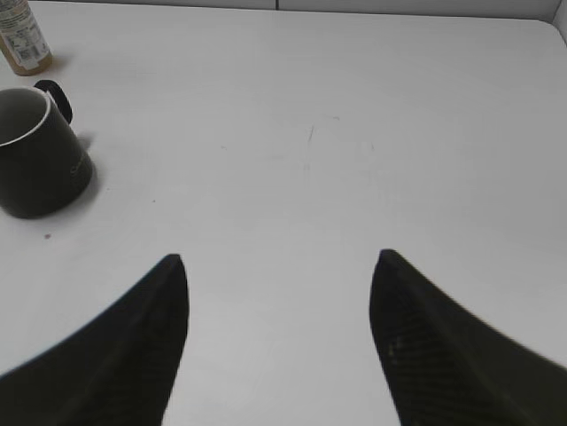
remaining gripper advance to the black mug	0.26 m
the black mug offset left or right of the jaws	0.20 m left
